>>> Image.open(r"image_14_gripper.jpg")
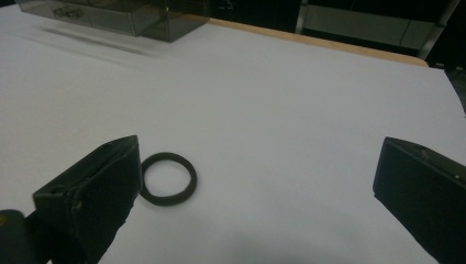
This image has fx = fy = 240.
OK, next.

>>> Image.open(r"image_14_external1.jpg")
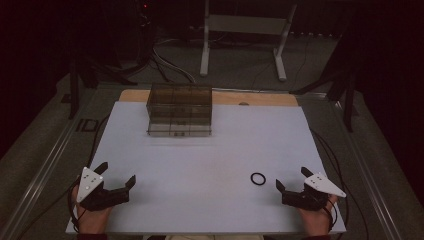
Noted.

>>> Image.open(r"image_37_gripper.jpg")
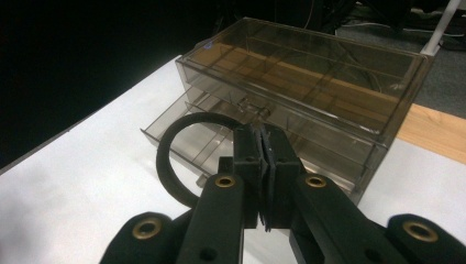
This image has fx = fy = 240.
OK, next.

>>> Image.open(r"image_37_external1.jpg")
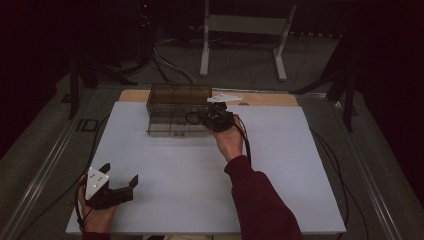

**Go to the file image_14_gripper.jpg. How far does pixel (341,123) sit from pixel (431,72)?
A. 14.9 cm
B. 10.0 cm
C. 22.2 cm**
C

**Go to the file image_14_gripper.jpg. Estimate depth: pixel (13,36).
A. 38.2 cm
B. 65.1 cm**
A

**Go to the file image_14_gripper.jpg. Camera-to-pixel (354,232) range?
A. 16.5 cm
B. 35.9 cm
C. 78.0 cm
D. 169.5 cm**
A

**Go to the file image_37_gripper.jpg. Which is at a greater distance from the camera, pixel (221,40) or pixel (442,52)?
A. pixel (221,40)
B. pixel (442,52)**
B

